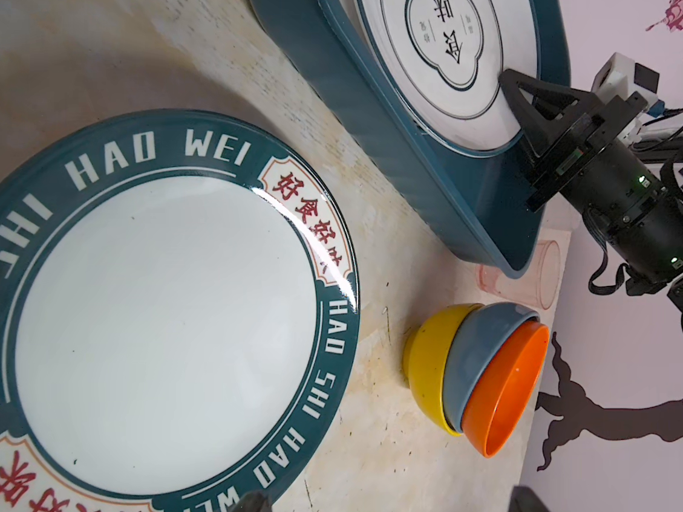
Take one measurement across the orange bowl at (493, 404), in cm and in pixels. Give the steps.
Real size ≈ 10.4 cm
Edges: (473, 446), (541, 323)
Size in pixels = √((541 − 473)² + (446 − 323)²) = 141 px
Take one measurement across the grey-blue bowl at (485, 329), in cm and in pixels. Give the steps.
Real size ≈ 9.4 cm
Edges: (443, 404), (511, 303)
Size in pixels = √((511 − 443)² + (404 − 303)²) = 122 px
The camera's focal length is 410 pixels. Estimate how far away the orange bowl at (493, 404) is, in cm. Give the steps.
Distance = focal length × real size ÷ size in pixels = 410 × 10.4 ÷ 141 = 30.2 cm
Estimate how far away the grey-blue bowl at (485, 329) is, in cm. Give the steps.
Distance = focal length × real size ÷ size in pixels = 410 × 9.4 ÷ 122 = 31.6 cm
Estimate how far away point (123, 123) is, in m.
0.154
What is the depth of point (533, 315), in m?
0.332
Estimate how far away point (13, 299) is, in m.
0.144
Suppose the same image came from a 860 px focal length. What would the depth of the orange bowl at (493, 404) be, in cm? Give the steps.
Distance = focal length × real size ÷ size in pixels = 860 × 10.4 ÷ 141 = 63.4 cm
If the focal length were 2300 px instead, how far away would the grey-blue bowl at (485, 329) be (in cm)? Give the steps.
Distance = focal length × real size ÷ size in pixels = 2300 × 9.4 ÷ 122 = 177.2 cm
